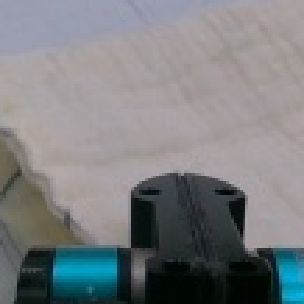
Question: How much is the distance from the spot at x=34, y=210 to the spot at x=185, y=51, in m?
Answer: 0.084 meters

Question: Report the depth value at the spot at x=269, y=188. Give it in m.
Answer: 0.178 meters

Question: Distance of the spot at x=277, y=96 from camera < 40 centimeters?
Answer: yes

